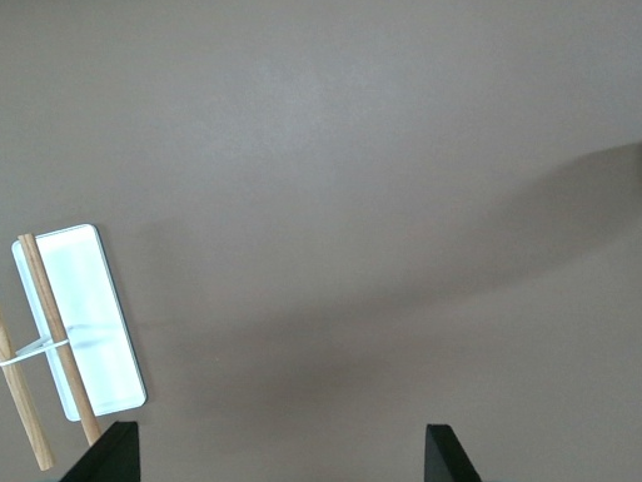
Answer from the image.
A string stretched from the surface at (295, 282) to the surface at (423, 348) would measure seven inches.
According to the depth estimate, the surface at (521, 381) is twenty-four inches from the camera.
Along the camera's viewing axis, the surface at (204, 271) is twenty-three inches out.
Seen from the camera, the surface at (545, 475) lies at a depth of twenty-five inches.
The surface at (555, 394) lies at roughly twenty-four inches from the camera.
